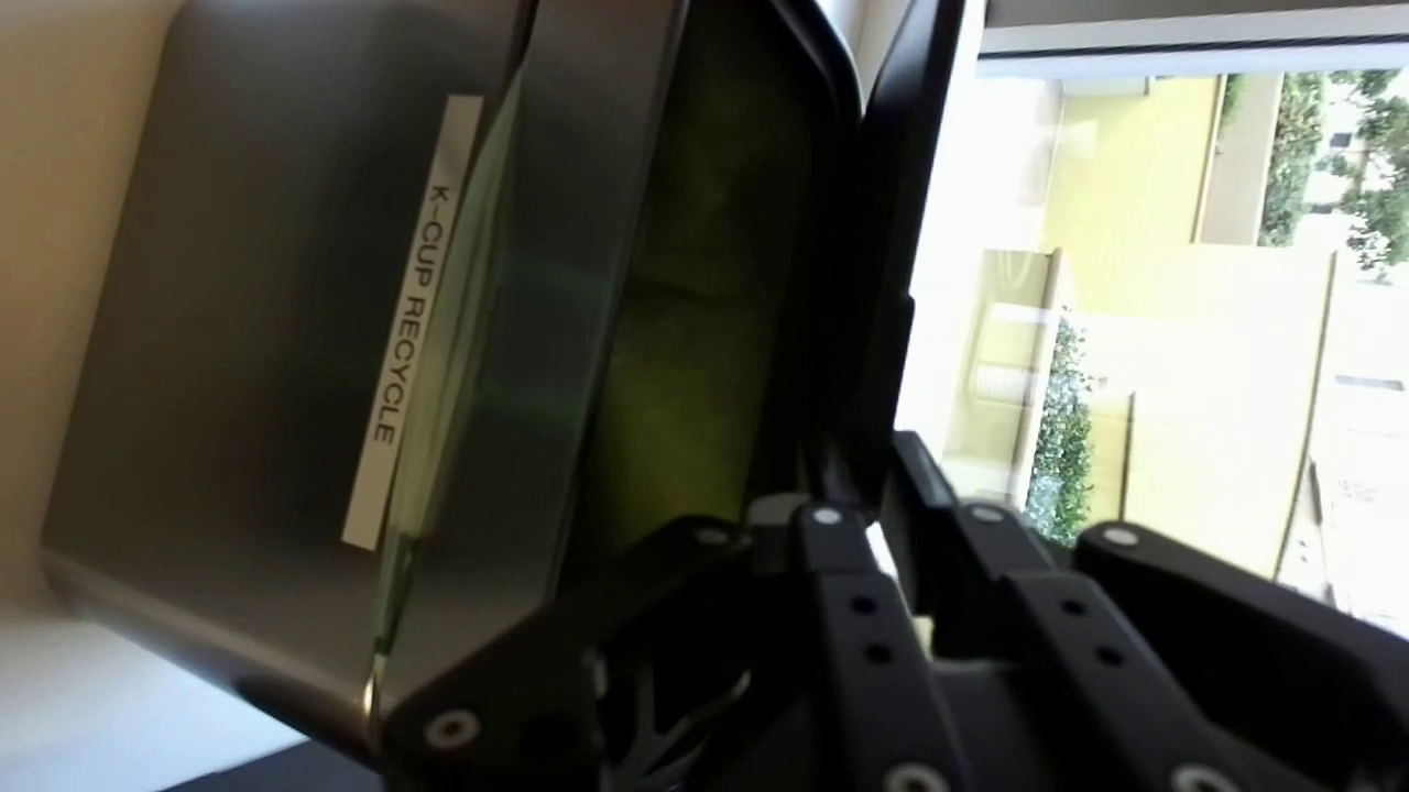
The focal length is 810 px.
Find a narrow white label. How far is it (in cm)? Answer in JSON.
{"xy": [462, 106], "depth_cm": 21.7}
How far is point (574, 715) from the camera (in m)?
0.087
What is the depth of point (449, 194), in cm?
21.7
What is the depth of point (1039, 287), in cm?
263.3
